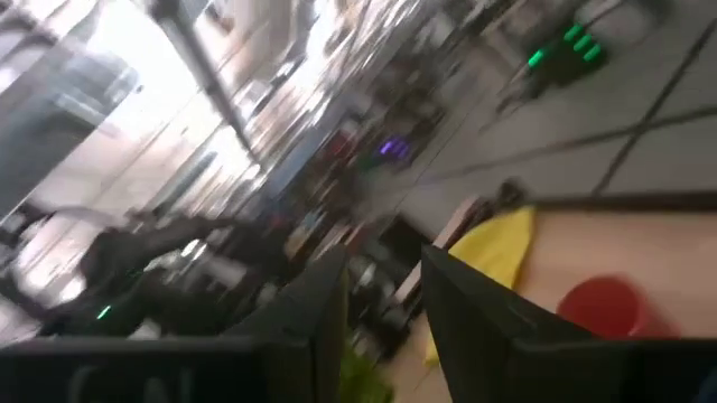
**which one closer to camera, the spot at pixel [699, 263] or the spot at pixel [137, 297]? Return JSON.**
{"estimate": "spot at pixel [699, 263]"}

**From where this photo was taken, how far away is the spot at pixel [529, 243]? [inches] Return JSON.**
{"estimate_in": 24.1}

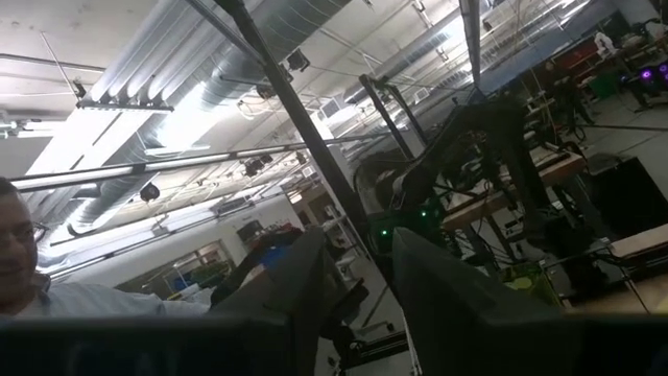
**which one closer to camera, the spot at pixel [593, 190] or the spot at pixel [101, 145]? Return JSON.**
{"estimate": "spot at pixel [593, 190]"}

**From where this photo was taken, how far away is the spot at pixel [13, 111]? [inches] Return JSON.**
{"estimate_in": 95.6}

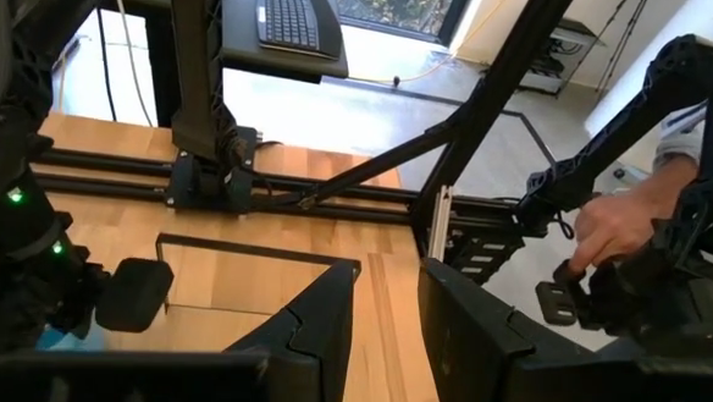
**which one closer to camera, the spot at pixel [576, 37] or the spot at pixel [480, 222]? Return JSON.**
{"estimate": "spot at pixel [480, 222]"}

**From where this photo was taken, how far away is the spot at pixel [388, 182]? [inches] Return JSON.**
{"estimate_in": 31.0}

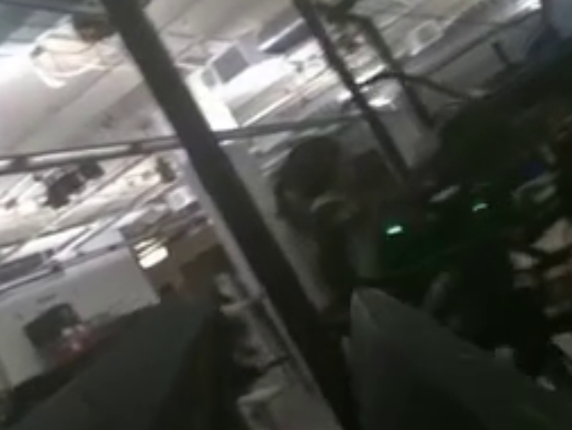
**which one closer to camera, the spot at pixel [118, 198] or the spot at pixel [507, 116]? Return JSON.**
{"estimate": "spot at pixel [507, 116]"}

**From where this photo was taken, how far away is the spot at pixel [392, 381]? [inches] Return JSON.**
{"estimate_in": 3.7}

